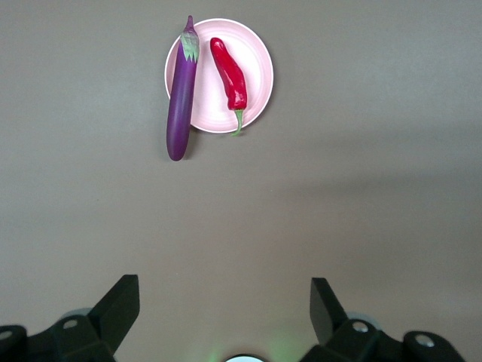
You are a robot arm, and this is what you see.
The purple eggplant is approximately 1.5 inches in width.
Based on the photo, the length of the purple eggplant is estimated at 9.9 inches.
